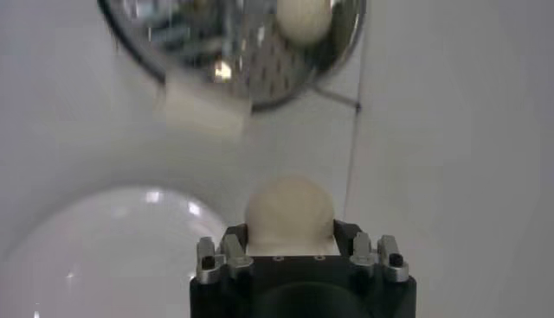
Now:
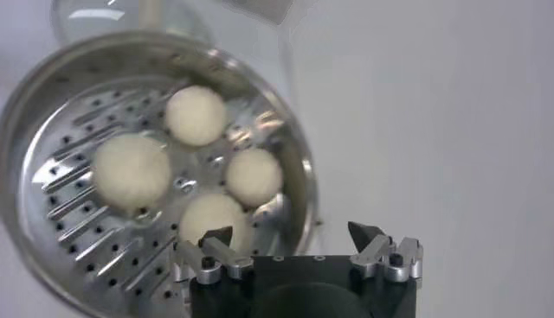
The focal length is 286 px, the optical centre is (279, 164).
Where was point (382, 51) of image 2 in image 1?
out of view
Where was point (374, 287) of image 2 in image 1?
on the gripper
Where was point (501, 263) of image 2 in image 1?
[533, 161]
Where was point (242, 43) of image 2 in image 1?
out of view
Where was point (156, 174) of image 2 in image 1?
out of view
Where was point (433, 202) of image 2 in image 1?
[485, 96]
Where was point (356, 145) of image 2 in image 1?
[424, 32]
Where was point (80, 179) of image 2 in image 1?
out of view
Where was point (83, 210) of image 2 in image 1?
out of view
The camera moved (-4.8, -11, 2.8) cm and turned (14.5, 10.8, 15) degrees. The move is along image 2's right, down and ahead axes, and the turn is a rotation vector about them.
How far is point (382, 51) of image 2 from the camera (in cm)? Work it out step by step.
Match in image 1: out of view, so can't triangulate
Estimated depth ~ 55.1 cm
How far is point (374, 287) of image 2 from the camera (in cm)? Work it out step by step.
Match in image 1: it moves with the camera, so can't triangulate
Estimated depth ~ 14.5 cm
